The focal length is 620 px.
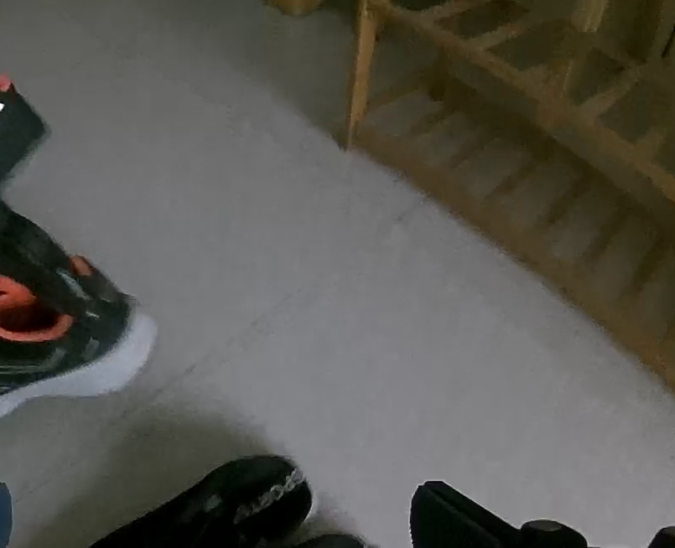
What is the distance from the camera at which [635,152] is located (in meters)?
0.554

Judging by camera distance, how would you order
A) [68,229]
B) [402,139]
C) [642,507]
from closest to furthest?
[642,507] < [68,229] < [402,139]

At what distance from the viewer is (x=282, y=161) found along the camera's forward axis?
807 mm

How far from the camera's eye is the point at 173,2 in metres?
1.085

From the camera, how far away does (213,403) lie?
0.571 meters

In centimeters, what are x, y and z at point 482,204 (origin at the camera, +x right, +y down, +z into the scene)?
(17.8, -8.5, 74.7)

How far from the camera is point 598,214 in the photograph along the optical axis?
794mm

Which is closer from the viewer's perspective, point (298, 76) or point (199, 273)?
point (199, 273)

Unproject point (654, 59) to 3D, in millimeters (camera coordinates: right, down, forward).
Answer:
(672, -448, 1127)

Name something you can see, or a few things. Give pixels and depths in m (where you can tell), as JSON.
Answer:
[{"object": "floor", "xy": [260, 200], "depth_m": 0.753}, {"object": "orange-lined sneaker", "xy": [34, 352]}]

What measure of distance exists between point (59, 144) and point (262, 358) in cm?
43.2

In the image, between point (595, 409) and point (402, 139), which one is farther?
point (402, 139)

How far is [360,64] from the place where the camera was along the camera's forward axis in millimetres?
741

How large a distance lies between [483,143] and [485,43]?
0.217m

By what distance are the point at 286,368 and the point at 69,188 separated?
0.367 m

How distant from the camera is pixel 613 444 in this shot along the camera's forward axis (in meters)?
0.609

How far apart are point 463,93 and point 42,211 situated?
622 mm

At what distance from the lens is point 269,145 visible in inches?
32.54
